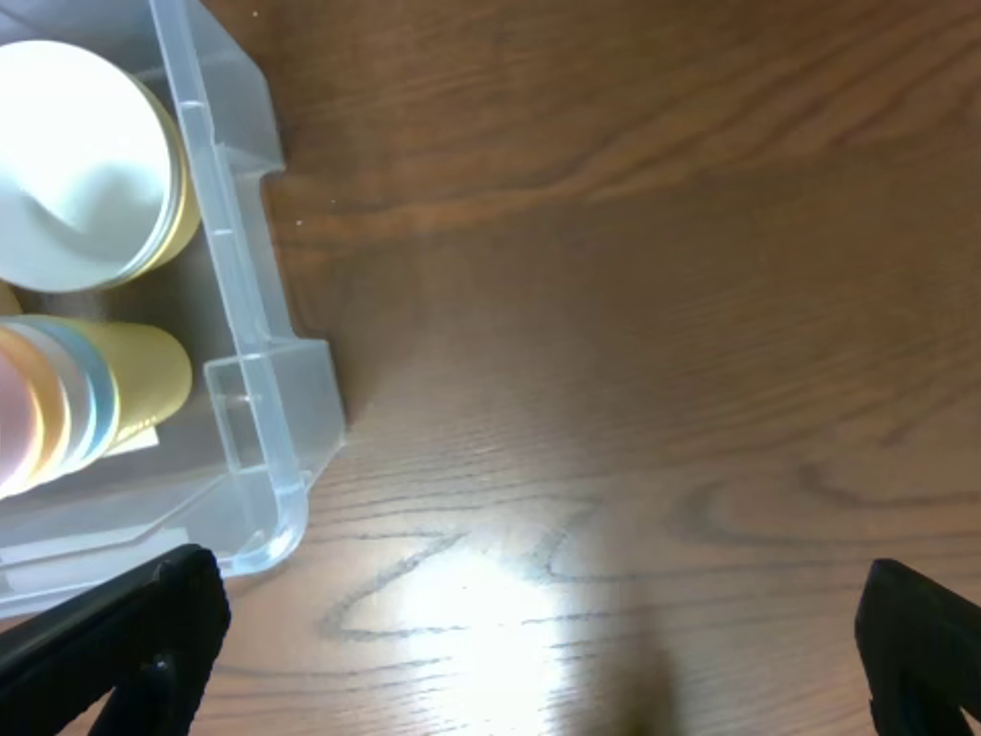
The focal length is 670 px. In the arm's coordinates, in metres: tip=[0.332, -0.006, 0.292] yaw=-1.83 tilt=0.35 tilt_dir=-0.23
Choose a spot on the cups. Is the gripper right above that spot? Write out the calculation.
Cups: pixel (25, 409)
Going straight down, the gripper lands at: (540, 384)
Gap right in the image ≈ -0.200 m
Gap up in the image ≈ 0.004 m
Image right, in the arm's axes = (cos(yaw), sin(yaw)) = (cos(-1.83), sin(-1.83)) = (-0.256, -0.967)
Image up, in the arm's axes = (-sin(yaw), cos(yaw)) = (0.967, -0.256)
Move = gap right × image right + gap up × image up = -0.200 × (-0.256, -0.967) + 0.004 × (0.967, -0.256) = (0.055, 0.192) m
Target = tip + move = (0.332, -0.006) + (0.055, 0.192) = (0.387, 0.186) m
Distance to move = √(0.055² + 0.192²) = 0.200 m
Lined up (within 0.02 m)? 0.200 ≥ 0.02, so no
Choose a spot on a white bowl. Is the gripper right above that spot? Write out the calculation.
White bowl: pixel (50, 166)
Going straight down, the gripper lands at: (540, 384)
Gap right in the image ≈ -0.257 m
Gap up in the image ≈ 0.118 m
Image right, in the arm's axes = (cos(yaw), sin(yaw)) = (cos(-1.83), sin(-1.83)) = (-0.256, -0.967)
Image up, in the arm's axes = (-sin(yaw), cos(yaw)) = (0.967, -0.256)
Move = gap right × image right + gap up × image up = -0.257 × (-0.256, -0.967) + 0.118 × (0.967, -0.256) = (0.180, 0.218) m
Target = tip + move = (0.332, -0.006) + (0.180, 0.218) = (0.512, 0.212) m
Distance to move = √(0.180² + 0.218²) = 0.283 m
Lined up (within 0.02 m)? 0.283 ≥ 0.02, so no
